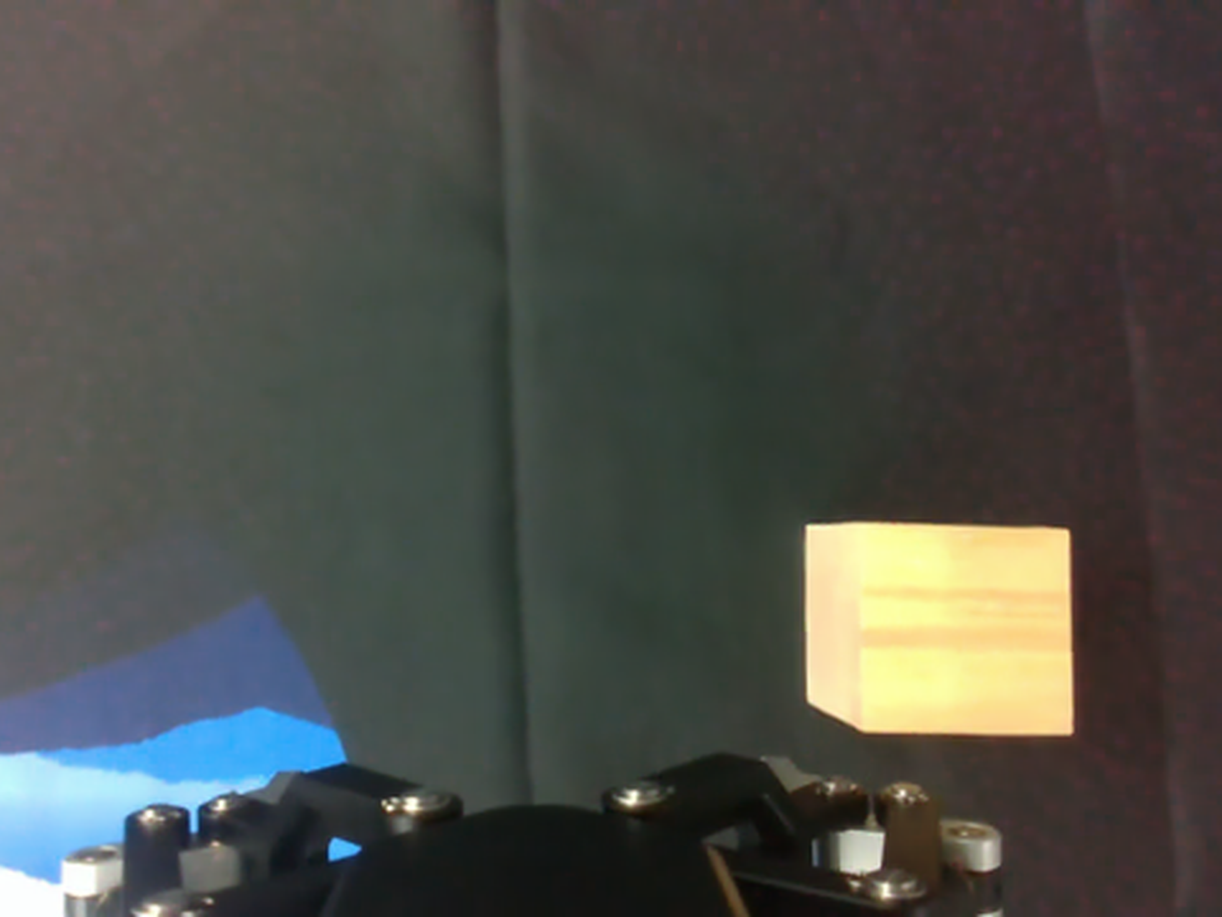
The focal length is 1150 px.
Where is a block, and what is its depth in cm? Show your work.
Pixel: (938, 599)
Edge pixels: (808, 629), (1070, 629)
Size in the image = 1070 - 808 = 262 px
Real size ≈ 7.8 cm
Distance = focal length × real size / size in the image = 1150 × 7.8 / 262 = 34.2 cm
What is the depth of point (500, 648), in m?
0.379
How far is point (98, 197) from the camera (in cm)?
38.6
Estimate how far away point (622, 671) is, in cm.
38.0
